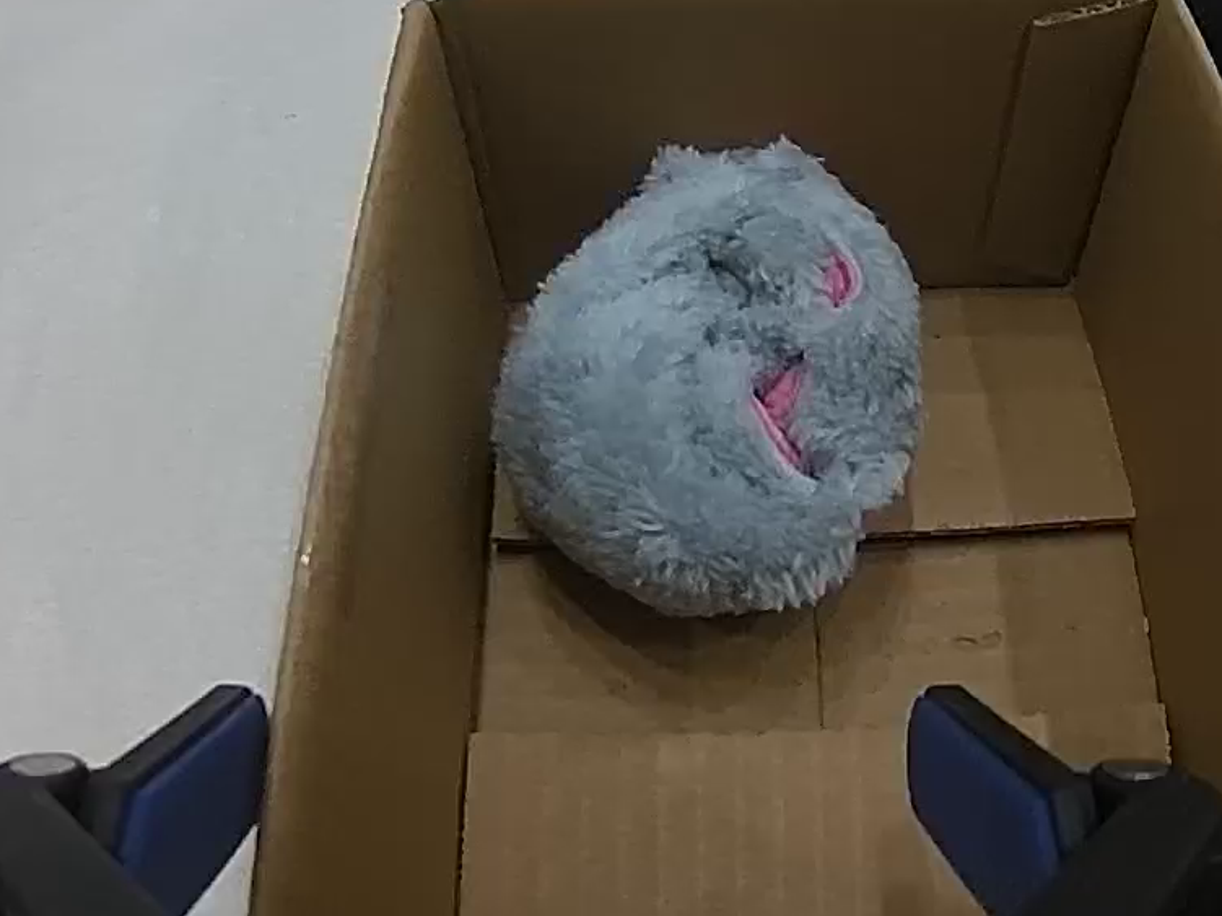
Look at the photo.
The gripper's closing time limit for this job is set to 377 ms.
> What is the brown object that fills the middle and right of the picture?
It is an open cardboard box.
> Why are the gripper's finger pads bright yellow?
They're dark blue, not yellow.
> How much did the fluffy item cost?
I can't tell its price from the photo.
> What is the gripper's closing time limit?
377 ms
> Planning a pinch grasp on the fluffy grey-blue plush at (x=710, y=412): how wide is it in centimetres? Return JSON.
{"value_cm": 8.4}
